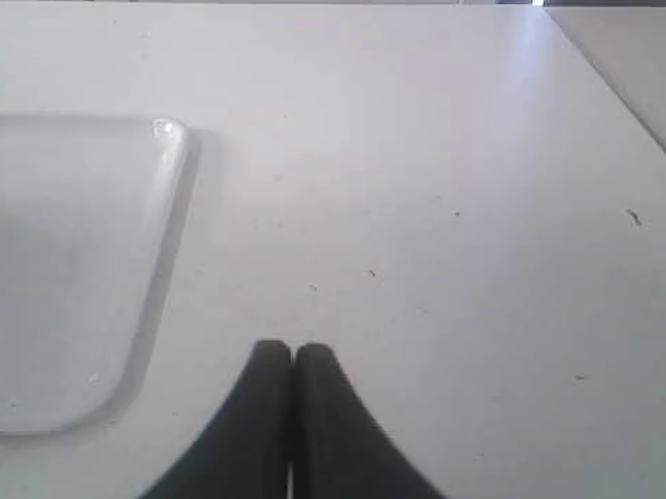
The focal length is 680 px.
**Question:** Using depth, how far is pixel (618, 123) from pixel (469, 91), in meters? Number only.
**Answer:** 0.110

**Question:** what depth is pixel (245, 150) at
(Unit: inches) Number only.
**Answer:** 18.3

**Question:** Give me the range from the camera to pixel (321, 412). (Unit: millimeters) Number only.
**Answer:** 92

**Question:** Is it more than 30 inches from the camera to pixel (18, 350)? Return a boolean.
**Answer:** False

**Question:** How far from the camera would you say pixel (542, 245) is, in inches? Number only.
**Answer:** 15.6

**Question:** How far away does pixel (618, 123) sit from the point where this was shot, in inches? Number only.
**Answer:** 20.1

